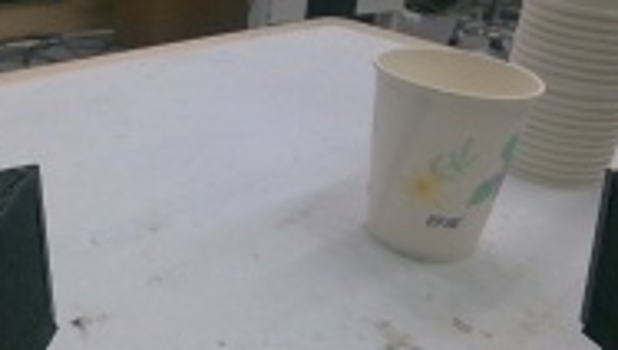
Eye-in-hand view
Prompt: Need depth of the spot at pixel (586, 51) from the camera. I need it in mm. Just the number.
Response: 394

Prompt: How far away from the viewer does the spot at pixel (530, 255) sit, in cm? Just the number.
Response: 34.2

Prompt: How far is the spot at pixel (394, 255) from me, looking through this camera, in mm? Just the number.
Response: 326

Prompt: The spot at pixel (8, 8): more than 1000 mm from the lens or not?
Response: yes

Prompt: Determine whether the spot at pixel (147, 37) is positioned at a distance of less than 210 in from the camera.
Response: yes

